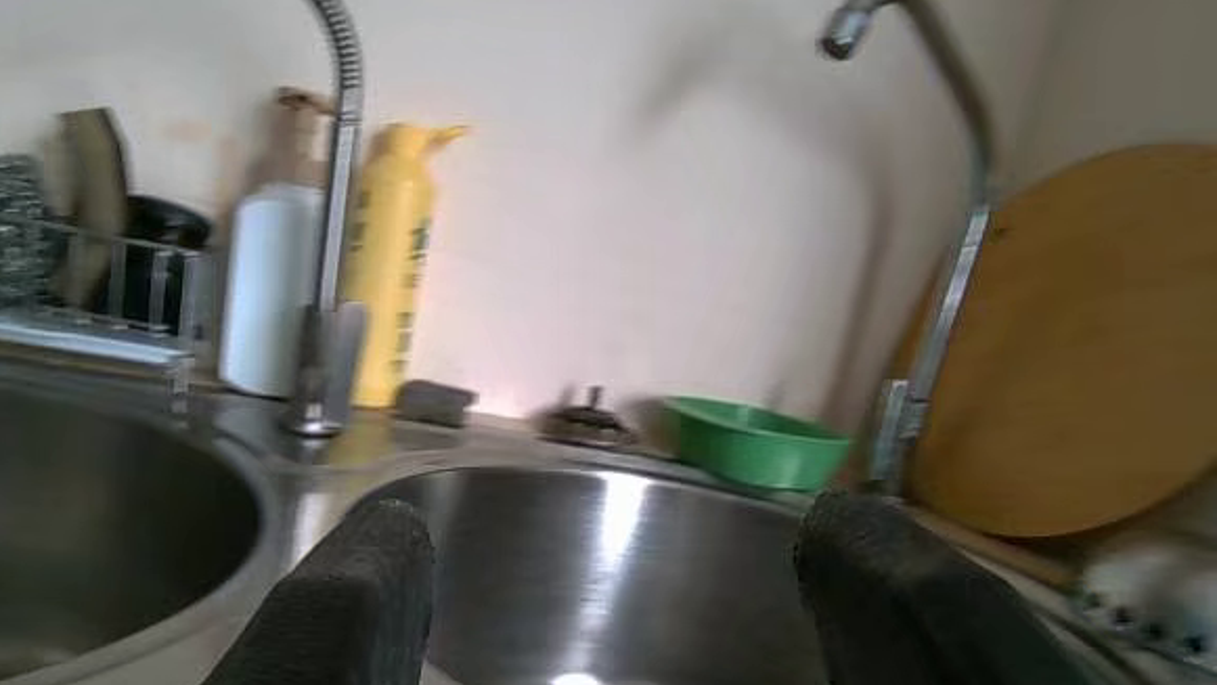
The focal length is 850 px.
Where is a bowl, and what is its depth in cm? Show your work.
Location: (753, 447)
Endpoints: (675, 427), (838, 468)
Size in pixels = √((838 - 675)² + (468 - 427)²) = 168 px
Actual size ≈ 12.3 cm
Distance from the camera = focal length × actual size / size in pixels = 850 × 12.3 / 168 = 62.2 cm
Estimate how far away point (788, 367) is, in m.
0.711
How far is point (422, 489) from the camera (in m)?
0.487
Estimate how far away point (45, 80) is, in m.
0.524
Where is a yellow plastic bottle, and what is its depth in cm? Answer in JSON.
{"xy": [394, 197], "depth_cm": 55.1}
